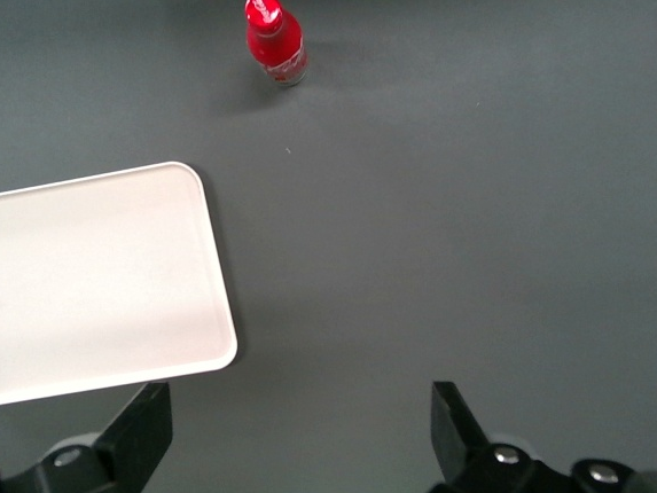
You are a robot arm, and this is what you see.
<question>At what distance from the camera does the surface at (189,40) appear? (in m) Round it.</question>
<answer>0.50</answer>
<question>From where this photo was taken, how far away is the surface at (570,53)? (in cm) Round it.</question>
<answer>51</answer>
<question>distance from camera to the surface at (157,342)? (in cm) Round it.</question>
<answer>57</answer>
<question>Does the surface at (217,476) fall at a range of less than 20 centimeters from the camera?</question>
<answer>Nope</answer>
